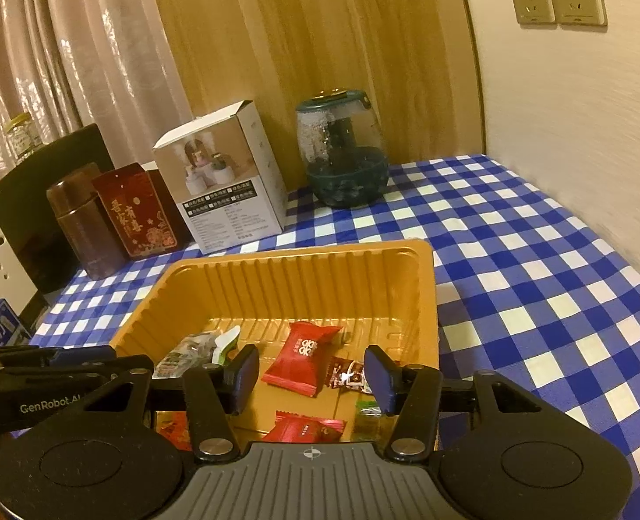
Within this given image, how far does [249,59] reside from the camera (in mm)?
447

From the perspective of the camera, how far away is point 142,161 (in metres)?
1.334

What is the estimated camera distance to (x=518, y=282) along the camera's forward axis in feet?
0.920

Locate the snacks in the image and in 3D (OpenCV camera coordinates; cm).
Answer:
[302,359], at (-1.4, 7.7, 24.8)

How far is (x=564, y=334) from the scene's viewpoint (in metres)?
0.217

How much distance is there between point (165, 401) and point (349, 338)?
8.44 inches

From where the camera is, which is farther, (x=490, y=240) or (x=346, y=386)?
(x=490, y=240)

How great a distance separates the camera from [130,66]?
3.517 feet

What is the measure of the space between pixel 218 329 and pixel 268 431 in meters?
0.143

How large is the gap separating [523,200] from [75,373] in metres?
0.509

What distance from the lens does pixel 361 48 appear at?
0.450 m

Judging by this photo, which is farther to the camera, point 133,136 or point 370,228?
point 133,136

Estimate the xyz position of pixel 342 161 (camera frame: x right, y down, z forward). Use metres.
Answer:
(0.031, -0.134, 0.431)

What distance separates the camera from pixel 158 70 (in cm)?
113.0

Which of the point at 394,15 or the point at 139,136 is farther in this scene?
the point at 139,136

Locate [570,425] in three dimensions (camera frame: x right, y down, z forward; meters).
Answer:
(0.058, 0.037, 0.052)

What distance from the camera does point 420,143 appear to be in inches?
21.55

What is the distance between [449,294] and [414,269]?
71mm
